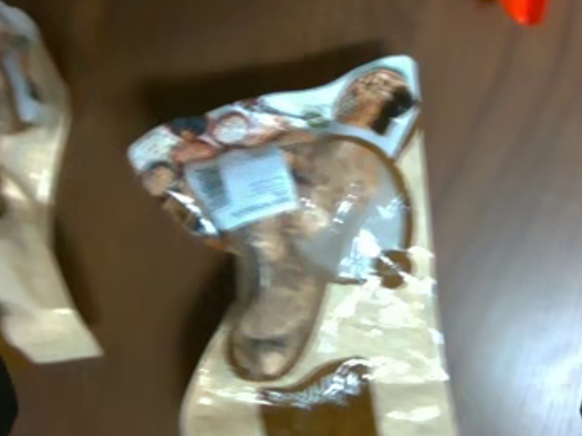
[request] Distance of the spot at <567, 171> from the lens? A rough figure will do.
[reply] Roughly 12 inches
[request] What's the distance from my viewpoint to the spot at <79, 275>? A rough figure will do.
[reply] Roughly 14 inches
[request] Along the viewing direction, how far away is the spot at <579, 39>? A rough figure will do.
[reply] Roughly 11 inches
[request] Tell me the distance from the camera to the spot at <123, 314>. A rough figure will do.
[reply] Roughly 14 inches
